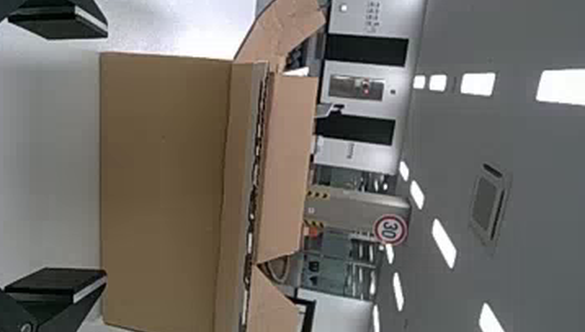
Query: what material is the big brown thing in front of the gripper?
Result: Corrugated cardboard
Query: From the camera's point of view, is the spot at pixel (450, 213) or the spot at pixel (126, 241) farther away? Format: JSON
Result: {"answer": "spot at pixel (450, 213)"}
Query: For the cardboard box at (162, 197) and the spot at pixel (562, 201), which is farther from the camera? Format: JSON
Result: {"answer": "spot at pixel (562, 201)"}
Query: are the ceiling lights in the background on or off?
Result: On, bright white
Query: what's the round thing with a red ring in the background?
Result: It's a sign with the number 30 on it, like a speed limit sign.
